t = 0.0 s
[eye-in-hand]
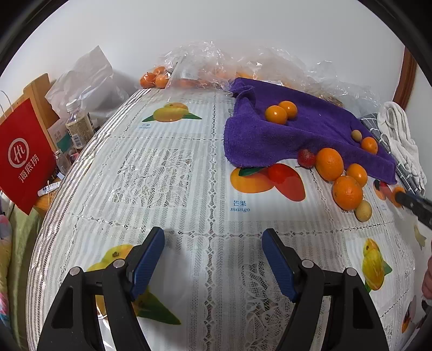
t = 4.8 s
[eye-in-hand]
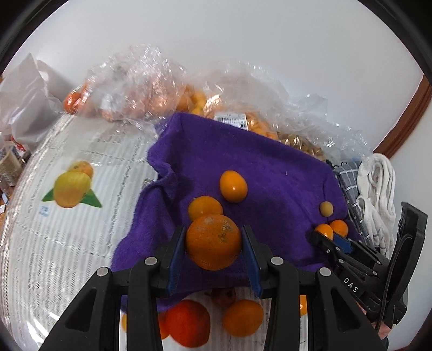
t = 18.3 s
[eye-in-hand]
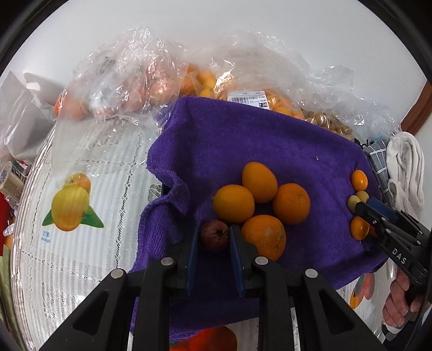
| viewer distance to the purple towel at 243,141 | 7.6 inches |
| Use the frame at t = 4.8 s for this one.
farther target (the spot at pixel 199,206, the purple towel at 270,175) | the purple towel at 270,175 |
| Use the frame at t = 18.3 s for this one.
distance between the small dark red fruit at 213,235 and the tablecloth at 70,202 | 5.9 inches |
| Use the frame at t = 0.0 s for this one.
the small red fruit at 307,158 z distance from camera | 6.7 inches |
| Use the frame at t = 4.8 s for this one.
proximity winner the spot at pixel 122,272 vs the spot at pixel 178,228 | the spot at pixel 122,272 |
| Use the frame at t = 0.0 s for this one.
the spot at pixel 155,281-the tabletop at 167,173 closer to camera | the spot at pixel 155,281 |
